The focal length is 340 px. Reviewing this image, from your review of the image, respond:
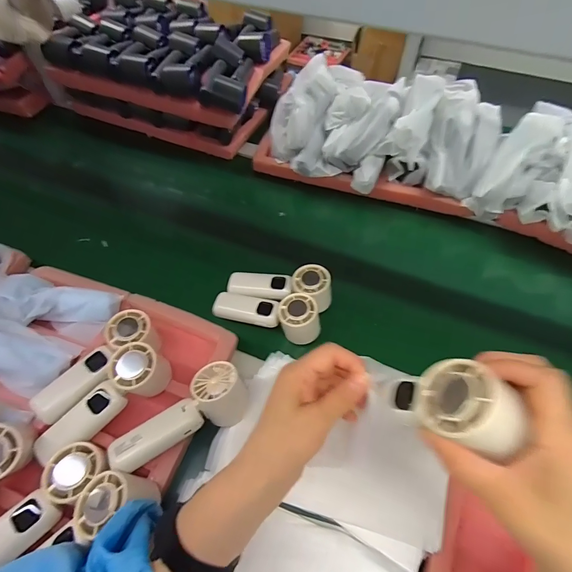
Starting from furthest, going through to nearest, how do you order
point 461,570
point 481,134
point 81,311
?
1. point 481,134
2. point 81,311
3. point 461,570

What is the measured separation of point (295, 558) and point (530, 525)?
221 mm

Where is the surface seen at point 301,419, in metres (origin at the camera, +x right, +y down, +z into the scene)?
(0.012, 0.099, 0.252)

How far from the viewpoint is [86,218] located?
1096 millimetres

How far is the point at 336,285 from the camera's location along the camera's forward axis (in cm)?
77.1

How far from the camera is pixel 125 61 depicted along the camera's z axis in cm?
67.3

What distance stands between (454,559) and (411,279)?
500 millimetres

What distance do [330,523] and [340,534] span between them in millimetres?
13

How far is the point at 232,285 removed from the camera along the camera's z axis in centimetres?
51.9

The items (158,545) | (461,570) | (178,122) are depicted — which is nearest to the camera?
(158,545)

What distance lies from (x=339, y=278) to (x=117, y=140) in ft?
2.568

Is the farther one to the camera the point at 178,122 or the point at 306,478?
the point at 178,122

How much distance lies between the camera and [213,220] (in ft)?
2.736

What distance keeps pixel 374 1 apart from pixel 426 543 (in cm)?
137.2

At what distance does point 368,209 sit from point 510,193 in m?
0.245

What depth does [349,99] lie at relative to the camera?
627 millimetres

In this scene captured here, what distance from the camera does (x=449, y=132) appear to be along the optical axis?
0.602 m

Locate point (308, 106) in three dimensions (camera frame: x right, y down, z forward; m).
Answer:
(0.042, -0.337, 0.639)

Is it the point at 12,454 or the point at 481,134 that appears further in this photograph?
the point at 481,134

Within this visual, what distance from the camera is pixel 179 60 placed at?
714 millimetres

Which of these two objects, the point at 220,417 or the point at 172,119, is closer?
the point at 220,417

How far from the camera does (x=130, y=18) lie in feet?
2.586

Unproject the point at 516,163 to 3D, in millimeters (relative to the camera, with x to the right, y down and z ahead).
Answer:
(375, -199, 554)
